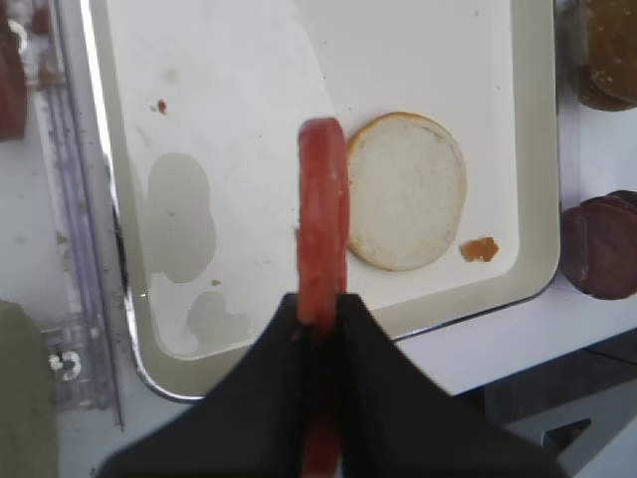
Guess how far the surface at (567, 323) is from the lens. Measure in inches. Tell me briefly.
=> The surface at (567, 323) is at a depth of 14.0in.
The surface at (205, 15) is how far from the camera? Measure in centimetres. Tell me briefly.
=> The distance between the lens and the surface at (205, 15) is 22.8cm.
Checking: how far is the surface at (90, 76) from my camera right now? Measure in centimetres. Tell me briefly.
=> The z-distance from the camera to the surface at (90, 76) is 20.8cm.
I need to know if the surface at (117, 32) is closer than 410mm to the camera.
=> Yes
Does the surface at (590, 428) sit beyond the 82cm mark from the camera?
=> No
